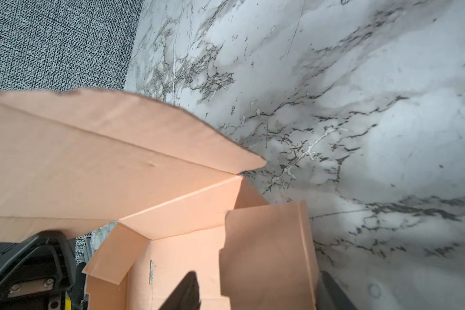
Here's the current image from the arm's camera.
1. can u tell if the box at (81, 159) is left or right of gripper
Left!
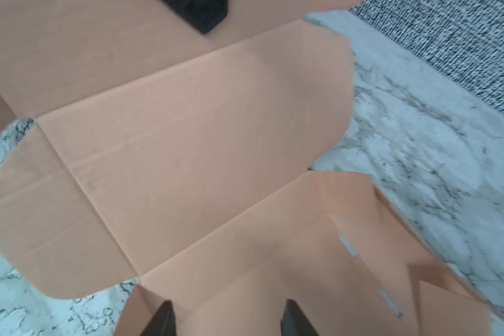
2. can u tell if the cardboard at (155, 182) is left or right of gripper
Left!
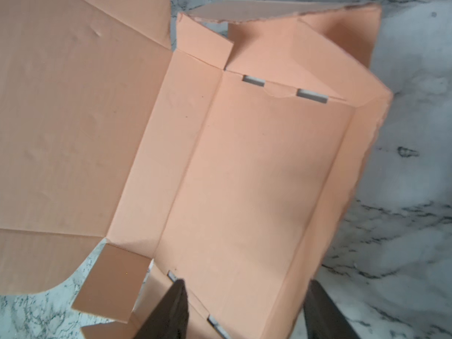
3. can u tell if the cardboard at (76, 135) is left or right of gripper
Left!
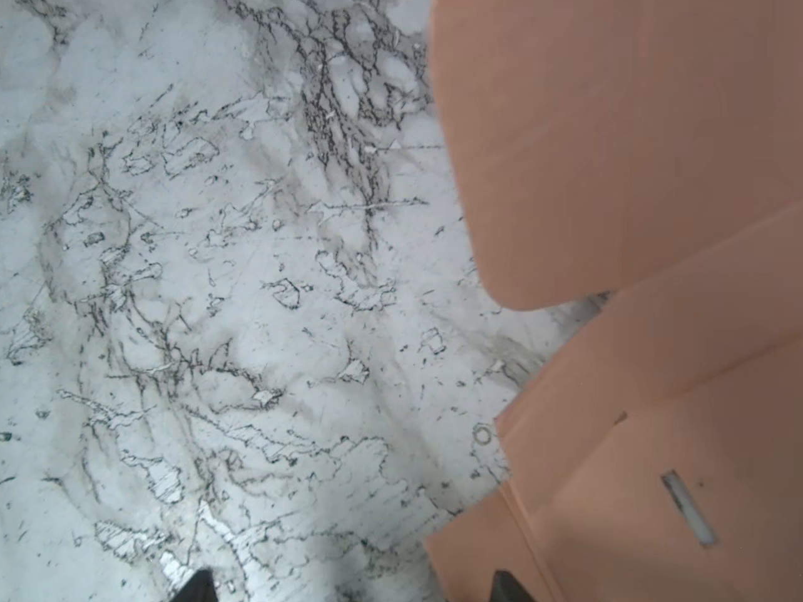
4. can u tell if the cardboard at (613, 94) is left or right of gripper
Right!
